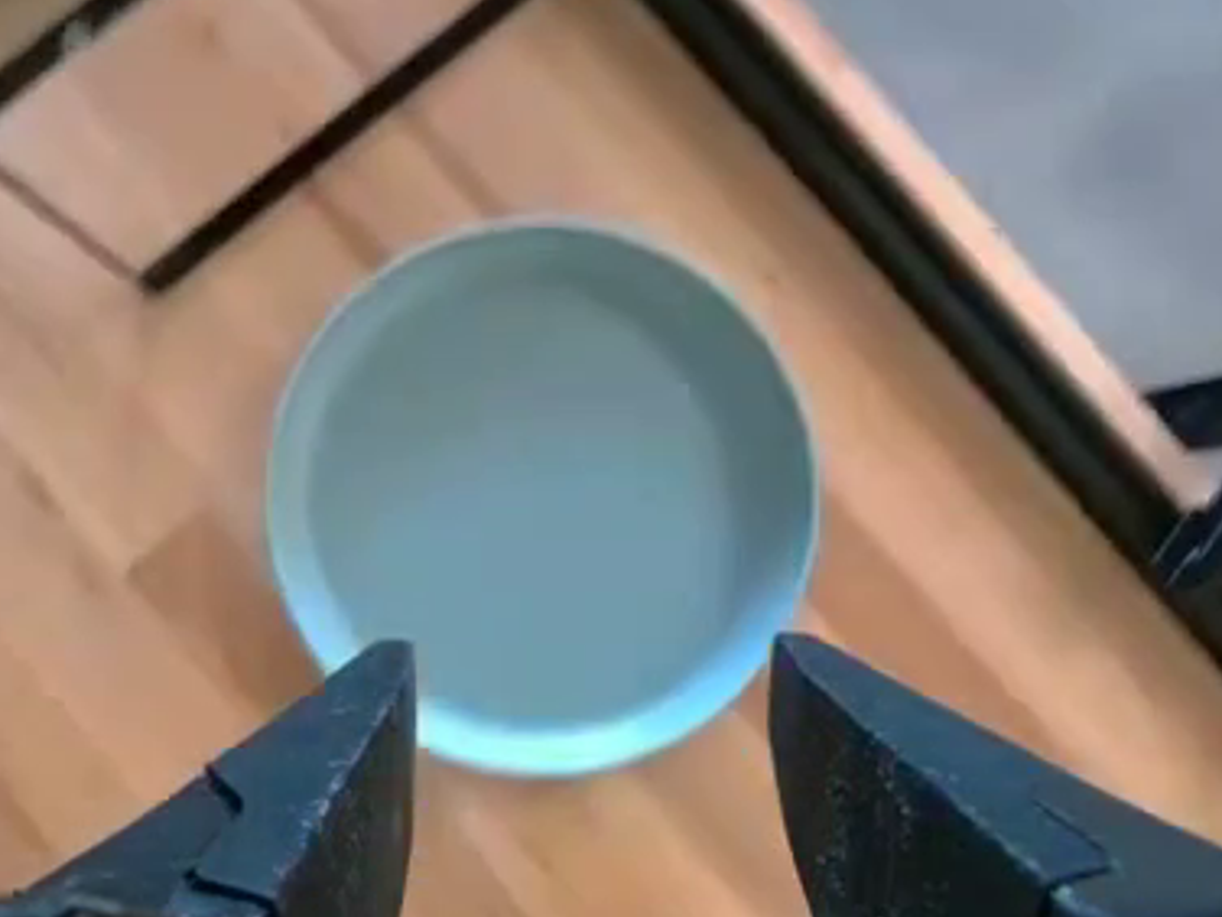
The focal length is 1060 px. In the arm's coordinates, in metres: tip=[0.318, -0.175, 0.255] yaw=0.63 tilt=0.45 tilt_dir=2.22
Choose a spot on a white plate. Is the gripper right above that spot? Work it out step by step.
White plate: pixel (541, 502)
Where the gripper would land: (538, 620)
Offset right in the image ≈ 0.001 m
Offset up in the image ≈ 0.042 m
Image right, in the arm's axes = (cos(yaw), sin(yaw)) = (cos(0.63), sin(0.63)) = (0.808, 0.589)
Image up, in the arm's axes = (-sin(yaw), cos(yaw)) = (-0.589, 0.808)
Move = offset right × image right + offset up × image up = 0.001 × (0.808, 0.589) + 0.042 × (-0.589, 0.808) = (-0.024, 0.035) m
Goal = tip + move = (0.318, -0.175) + (-0.024, 0.035) = (0.294, -0.140) m
Distance to move = √((-0.024)² + 0.035²) = 0.042 m
Lined up (within 0.02 m)? 0.042 ≥ 0.02, so no
